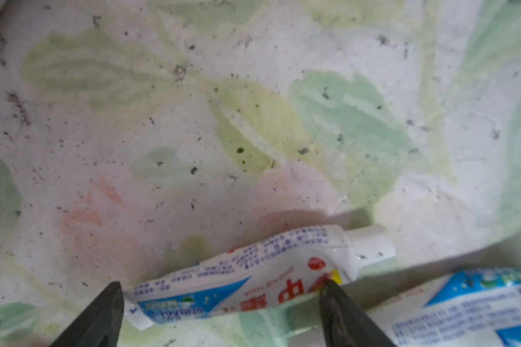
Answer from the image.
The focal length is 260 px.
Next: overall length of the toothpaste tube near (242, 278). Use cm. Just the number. 10.5
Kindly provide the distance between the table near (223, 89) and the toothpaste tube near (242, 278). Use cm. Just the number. 6.4
